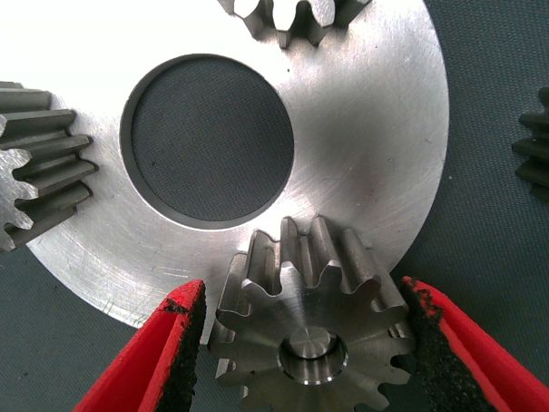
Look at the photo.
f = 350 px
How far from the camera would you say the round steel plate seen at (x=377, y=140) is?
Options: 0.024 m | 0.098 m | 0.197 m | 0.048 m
0.098 m

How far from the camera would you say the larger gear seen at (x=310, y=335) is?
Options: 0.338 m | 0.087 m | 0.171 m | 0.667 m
0.087 m

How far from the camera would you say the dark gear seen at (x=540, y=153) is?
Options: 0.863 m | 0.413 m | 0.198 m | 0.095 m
0.095 m

